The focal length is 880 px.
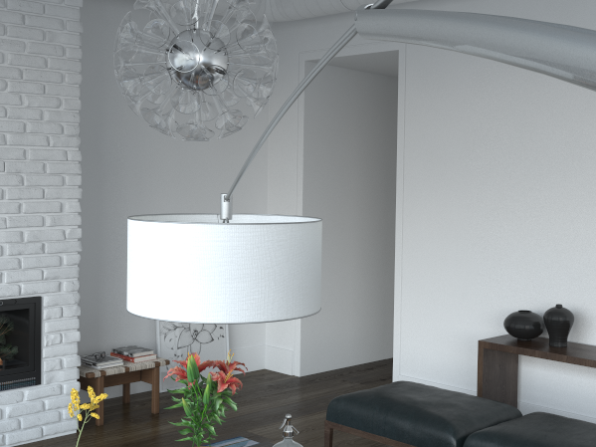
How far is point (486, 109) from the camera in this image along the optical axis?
5.54m

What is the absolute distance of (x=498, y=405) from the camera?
430 cm

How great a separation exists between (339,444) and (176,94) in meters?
2.99

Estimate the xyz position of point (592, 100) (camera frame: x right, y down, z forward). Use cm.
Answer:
(170, -71, 500)

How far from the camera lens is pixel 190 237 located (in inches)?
69.9

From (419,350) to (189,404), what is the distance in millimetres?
3169

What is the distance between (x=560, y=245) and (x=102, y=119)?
10.2 ft

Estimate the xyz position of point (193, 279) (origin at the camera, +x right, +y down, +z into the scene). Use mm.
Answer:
(-208, 111, 1778)

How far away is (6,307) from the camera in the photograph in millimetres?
5030

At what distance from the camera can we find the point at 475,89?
5598 mm

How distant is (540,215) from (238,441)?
224 centimetres

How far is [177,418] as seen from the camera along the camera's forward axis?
5.69m

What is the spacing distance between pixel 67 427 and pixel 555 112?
3450 mm

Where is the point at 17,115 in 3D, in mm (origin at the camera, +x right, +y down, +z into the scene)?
(-1570, -603, 4998)

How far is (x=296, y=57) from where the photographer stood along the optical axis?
6.81 meters

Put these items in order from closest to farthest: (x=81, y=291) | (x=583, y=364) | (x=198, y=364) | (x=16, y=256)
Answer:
(x=198, y=364) → (x=583, y=364) → (x=16, y=256) → (x=81, y=291)

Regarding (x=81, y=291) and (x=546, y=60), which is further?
(x=81, y=291)

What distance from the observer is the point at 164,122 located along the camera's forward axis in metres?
2.88

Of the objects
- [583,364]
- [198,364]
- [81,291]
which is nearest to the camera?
[198,364]

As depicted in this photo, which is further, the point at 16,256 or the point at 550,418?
the point at 16,256

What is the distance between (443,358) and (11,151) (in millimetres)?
3001

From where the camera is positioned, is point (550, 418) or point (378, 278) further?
point (378, 278)

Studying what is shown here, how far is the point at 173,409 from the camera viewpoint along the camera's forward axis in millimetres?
5908
